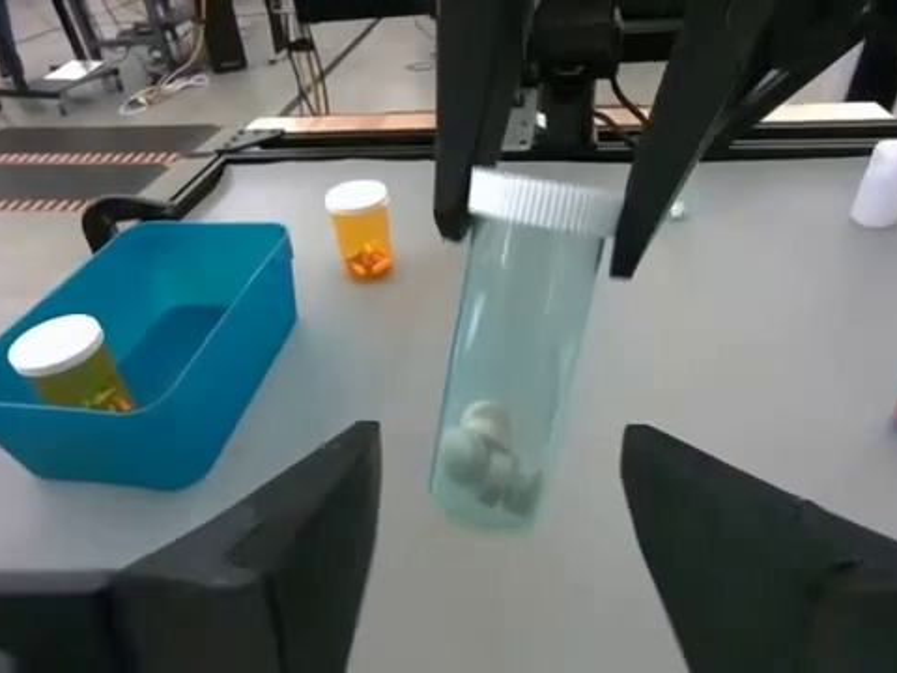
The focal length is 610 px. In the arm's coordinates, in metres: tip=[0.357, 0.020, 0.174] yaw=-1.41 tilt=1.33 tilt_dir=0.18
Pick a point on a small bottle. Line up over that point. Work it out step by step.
Small bottle: at (60, 356)
Where the gripper would land: (505, 447)
Error right in the image ~ -0.219 m
Error up in the image ~ 0.173 m
Image right, in the arm's axes = (cos(yaw), sin(yaw)) = (cos(-1.41), sin(-1.41)) = (0.160, -0.987)
Image up, in the arm's axes = (-sin(yaw), cos(yaw)) = (0.987, 0.160)
Move = error right * image right + error up * image up = -0.219 * (0.160, -0.987) + 0.173 * (0.987, 0.160) = (0.136, 0.244) m
Goal = tip + move = (0.357, 0.020) + (0.136, 0.244) = (0.493, 0.264) m
Length of the move = sqrt(0.136**2 + 0.244**2) = 0.279 m
Lined up before the move (within 0.02 m)? 0.279 >= 0.02, so no
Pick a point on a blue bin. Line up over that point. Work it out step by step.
Blue bin: at (185, 288)
Where the gripper would land: (505, 447)
Error right in the image ~ -0.217 m
Error up in the image ~ 0.315 m
Image right, in the arm's axes = (cos(yaw), sin(yaw)) = (cos(-1.41), sin(-1.41)) = (0.160, -0.987)
Image up, in the arm's axes = (-sin(yaw), cos(yaw)) = (0.987, 0.160)
Move = error right * image right + error up * image up = -0.217 * (0.160, -0.987) + 0.315 * (0.987, 0.160) = (0.276, 0.265) m
Goal = tip + move = (0.357, 0.020) + (0.276, 0.265) = (0.633, 0.285) m
Length of the move = sqrt(0.276**2 + 0.265**2) = 0.383 m
Lined up before the move (within 0.02 m)? 0.383 >= 0.02, so no
